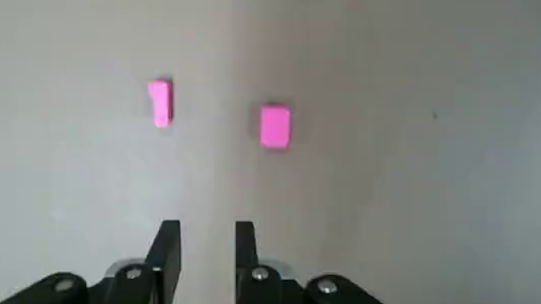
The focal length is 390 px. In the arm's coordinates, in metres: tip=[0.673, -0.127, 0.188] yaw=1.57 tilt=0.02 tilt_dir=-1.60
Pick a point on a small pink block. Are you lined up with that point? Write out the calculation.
Small pink block: at (276, 116)
Where the gripper would land: (228, 144)
Error right in the picture ≈ 0.041 m
Error up in the picture ≈ 0.027 m
Picture right, in the arm's axes = (cos(yaw), sin(yaw)) = (cos(1.57), sin(1.57)) = (0.001, 1.000)
Picture up, in the arm's axes = (-sin(yaw), cos(yaw)) = (-1.000, 0.001)
Move = error right × picture right + error up × picture up = 0.041 × (0.001, 1.000) + 0.027 × (-1.000, 0.001) = (-0.027, 0.041) m
New position = tip + move = (0.673, -0.127) + (-0.027, 0.041) = (0.646, -0.086) m
Length of the move = √((-0.027)² + 0.041²) = 0.049 m
Lined up (within 0.02 m)? 0.049 ≥ 0.02, so no
